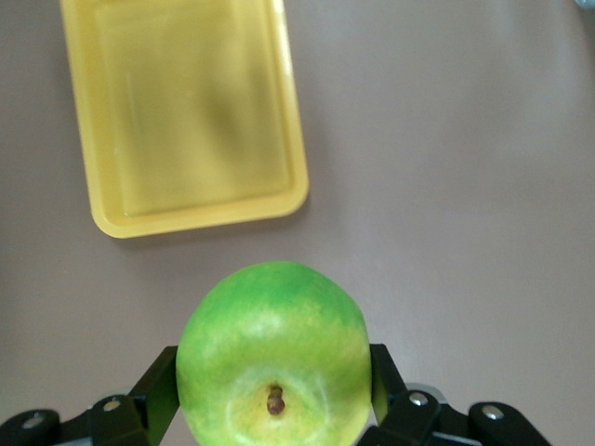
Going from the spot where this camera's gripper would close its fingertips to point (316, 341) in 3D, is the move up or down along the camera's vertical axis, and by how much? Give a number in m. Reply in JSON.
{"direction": "up", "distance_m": 0.019}

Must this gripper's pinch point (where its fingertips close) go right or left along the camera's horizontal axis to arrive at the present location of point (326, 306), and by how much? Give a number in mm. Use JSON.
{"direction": "right", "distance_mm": 21}

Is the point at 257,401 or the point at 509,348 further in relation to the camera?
the point at 509,348

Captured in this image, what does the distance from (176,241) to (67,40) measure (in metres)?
0.273

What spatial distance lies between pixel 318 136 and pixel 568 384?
40.8cm

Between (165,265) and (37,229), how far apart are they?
182 millimetres

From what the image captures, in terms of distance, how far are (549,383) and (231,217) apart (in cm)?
41.4

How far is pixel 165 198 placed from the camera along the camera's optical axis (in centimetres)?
44.7

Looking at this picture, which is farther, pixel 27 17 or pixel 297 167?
pixel 27 17

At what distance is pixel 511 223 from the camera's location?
41.3 centimetres

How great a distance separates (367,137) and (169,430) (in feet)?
1.455

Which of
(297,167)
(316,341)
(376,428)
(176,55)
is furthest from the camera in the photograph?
(176,55)

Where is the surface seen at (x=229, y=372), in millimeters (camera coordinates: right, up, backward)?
(-25, -51, -125)

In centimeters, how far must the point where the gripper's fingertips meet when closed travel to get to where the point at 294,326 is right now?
4.4

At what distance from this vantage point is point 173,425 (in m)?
0.456

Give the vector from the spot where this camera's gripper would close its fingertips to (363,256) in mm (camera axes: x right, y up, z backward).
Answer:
(86, 21, -266)

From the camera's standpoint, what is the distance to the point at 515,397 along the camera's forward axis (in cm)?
41.5

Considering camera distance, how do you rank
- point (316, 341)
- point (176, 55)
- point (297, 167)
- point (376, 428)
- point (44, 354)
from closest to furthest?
point (376, 428)
point (316, 341)
point (297, 167)
point (176, 55)
point (44, 354)

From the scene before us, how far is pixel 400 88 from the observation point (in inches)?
16.65

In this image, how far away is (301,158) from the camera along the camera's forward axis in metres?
0.405

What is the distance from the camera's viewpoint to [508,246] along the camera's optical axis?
16.27 inches

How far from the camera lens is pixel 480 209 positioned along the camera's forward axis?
41.6 cm

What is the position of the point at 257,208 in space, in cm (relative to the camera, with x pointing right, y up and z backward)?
(-4.9, 1.8, -41.2)

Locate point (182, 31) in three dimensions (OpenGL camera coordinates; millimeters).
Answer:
(-145, 240, -443)

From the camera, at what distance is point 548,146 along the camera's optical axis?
40.8cm

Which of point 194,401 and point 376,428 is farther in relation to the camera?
point 194,401
